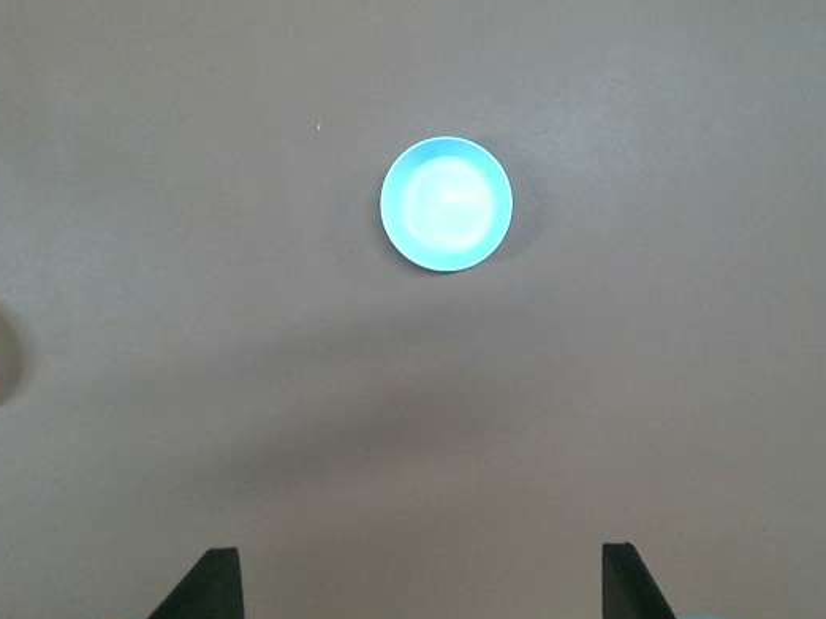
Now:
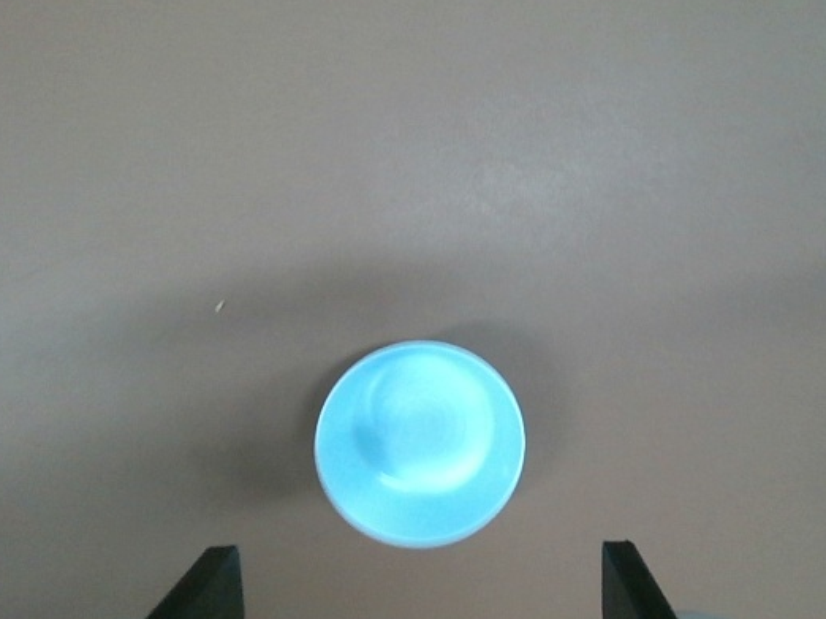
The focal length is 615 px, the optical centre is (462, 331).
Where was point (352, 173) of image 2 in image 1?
[409, 34]
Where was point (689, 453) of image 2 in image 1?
[637, 225]
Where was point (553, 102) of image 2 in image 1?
out of view
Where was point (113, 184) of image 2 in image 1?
[259, 45]
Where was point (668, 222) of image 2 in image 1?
[620, 62]
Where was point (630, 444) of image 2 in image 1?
[596, 218]
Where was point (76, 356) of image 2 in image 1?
[236, 159]
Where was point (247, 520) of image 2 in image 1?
[342, 268]
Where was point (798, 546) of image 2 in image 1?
[717, 294]
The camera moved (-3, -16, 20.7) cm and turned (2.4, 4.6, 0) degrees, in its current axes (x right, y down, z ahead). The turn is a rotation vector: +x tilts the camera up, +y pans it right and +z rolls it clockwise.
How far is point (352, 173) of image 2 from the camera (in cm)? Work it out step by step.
Match in image 1: (409, 34)
Lens distortion: small
Without the rotation = (409, 34) rotated by (-2.4, -4.6, 0) degrees = (360, 62)
Disparity in y = 62 − 173 = -111 px
Pixels from centre = 62 − 331 = -269 px
Depth = (focal length × move down − pixels from centre × move ahead) / disparity = (615 × (-16) − (-269) × 20.7) / (-111) = (-9840 − (-5568.3)) / (-111) = -4271.7 / (-111) = 38.5 cm
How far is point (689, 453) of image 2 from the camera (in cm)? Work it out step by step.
Match in image 1: (637, 225)
Lens distortion: small
Without the rotation = (637, 225) rotated by (-2.4, -4.6, 0) degrees = (584, 253)
Disparity in y = 253 − 453 = -200 px
Pixels from centre = 253 − 331 = -78 px
Depth = (focal length × move down − pixels from centre × move ahead) / disparity = (615 × (-16) − (-78) × 20.7) / (-200) = (-9840 − (-1614.6)) / (-200) = -8225.4 / (-200) = 41.1 cm
